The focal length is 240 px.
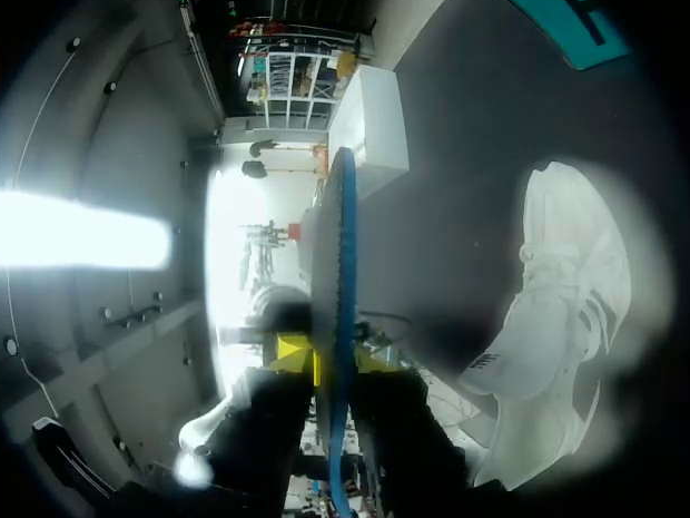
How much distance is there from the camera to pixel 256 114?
455.2 centimetres

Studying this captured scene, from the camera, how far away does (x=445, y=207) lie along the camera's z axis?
35.4 cm

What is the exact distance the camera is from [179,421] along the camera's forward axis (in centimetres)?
275.5

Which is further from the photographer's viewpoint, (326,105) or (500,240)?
(326,105)

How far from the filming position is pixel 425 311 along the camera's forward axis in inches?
16.39

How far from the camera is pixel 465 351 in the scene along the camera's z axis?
0.301 metres

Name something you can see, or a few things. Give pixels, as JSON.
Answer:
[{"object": "white shoe", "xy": [564, 303]}]

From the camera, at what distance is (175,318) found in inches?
126.64

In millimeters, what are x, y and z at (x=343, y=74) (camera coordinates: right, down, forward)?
(12, -2417, 2383)

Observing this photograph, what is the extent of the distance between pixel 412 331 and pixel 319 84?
423.9cm

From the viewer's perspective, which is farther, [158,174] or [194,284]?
[194,284]

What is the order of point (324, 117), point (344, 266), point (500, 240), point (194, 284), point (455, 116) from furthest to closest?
point (324, 117) > point (194, 284) > point (455, 116) > point (500, 240) > point (344, 266)

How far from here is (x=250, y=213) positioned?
442.9 centimetres

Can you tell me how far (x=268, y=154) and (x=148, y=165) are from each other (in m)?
2.635

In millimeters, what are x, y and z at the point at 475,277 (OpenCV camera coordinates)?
(182, 26, 291)

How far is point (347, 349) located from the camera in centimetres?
7.0

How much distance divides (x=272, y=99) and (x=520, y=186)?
4.418m

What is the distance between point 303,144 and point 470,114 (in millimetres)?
5110
